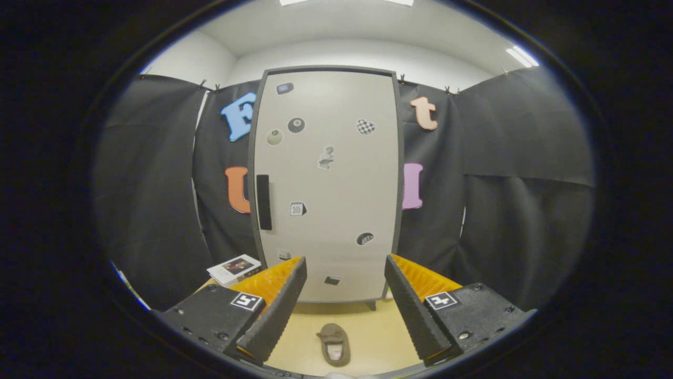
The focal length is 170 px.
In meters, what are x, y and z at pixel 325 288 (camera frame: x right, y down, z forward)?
(-0.051, 0.321, 0.456)

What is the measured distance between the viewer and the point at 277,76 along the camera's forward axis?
34.7 cm

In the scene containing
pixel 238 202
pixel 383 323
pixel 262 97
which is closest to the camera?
pixel 262 97

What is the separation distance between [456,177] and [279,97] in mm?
1172

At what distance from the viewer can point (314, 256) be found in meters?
0.429

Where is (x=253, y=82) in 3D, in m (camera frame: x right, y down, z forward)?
(-0.620, -0.910, 0.821)

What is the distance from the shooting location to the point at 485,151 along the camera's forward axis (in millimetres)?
807

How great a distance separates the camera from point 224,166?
0.868 m

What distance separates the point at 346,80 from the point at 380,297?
772 millimetres

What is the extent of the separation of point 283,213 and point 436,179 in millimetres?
989

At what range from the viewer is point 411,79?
909mm

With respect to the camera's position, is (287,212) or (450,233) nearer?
(287,212)

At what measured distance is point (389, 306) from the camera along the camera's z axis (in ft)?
1.831

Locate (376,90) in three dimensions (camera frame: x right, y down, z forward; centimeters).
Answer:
(9.3, -32.6, 37.3)

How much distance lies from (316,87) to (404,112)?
2.616 feet

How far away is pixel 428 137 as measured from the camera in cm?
96.7

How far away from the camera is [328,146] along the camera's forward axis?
0.385 meters

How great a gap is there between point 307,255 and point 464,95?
5.034 feet

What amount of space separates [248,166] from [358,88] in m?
0.366

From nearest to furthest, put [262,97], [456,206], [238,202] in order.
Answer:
[262,97] → [238,202] → [456,206]

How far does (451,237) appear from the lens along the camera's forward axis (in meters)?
1.058

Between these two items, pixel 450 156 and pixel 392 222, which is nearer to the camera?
pixel 392 222

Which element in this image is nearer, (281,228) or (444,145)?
(281,228)
